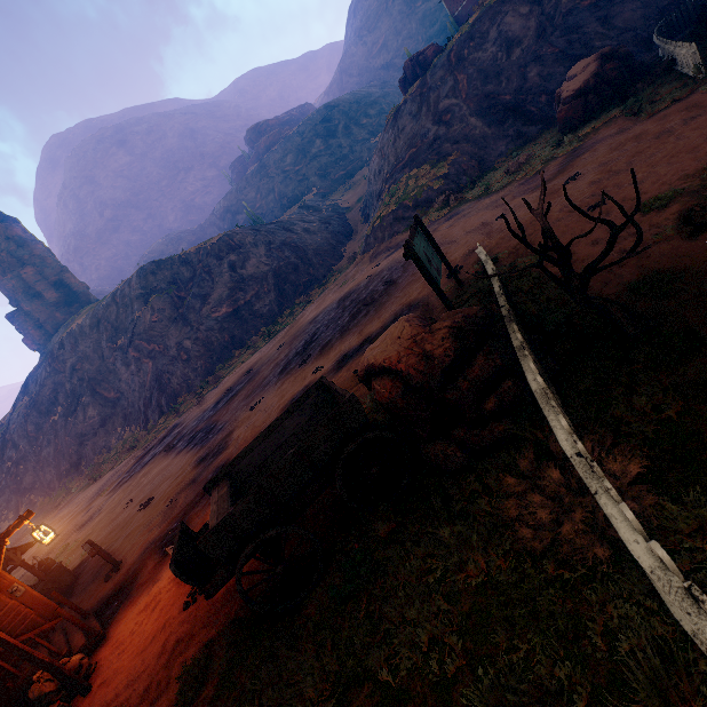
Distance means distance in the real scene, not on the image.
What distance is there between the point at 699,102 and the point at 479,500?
12.5 m

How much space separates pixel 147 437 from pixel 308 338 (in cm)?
1854

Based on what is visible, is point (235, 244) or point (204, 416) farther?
point (235, 244)

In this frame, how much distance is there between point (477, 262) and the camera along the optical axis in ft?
36.2

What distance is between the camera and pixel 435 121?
87.6 ft

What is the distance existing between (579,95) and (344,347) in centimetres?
1488

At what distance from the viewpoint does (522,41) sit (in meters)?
22.9

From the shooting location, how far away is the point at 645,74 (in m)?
15.5

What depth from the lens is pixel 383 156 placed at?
32962 mm

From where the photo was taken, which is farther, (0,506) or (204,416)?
(0,506)

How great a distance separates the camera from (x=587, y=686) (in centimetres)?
262

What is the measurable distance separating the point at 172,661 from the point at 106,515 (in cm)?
1412

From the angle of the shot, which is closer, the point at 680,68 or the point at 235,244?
the point at 680,68

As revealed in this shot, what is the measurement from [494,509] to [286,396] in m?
9.38

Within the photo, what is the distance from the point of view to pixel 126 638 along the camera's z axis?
7.26m

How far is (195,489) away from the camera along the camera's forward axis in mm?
11699

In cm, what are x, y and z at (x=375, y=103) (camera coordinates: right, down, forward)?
(376, -4178, 6061)

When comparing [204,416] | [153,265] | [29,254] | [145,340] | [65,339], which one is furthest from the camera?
[29,254]

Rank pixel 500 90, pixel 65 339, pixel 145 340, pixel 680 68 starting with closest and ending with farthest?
pixel 680 68 < pixel 500 90 < pixel 145 340 < pixel 65 339

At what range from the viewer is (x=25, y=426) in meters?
41.3

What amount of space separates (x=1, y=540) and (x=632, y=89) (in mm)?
22401

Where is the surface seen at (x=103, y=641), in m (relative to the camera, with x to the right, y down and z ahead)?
(-5.27, 6.05, 7.79)

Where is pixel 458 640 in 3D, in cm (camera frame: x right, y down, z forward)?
(96, 262, 338)
